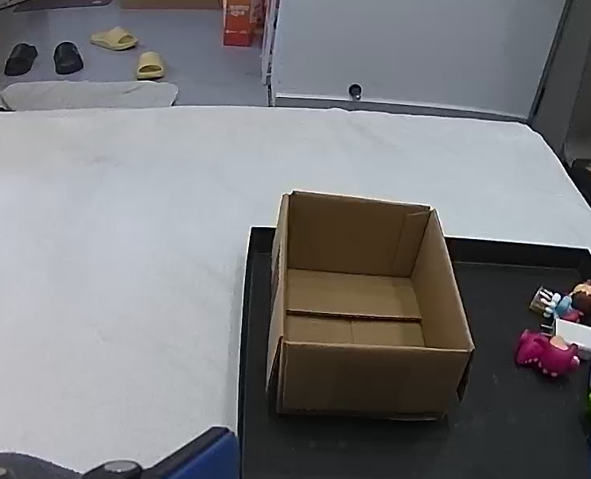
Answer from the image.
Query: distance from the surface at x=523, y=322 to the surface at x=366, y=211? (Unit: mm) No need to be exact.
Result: 206
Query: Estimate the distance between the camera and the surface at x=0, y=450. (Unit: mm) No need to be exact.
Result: 426
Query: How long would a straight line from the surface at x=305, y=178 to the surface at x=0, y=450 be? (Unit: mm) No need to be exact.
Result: 496
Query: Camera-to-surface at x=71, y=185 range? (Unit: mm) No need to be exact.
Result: 731
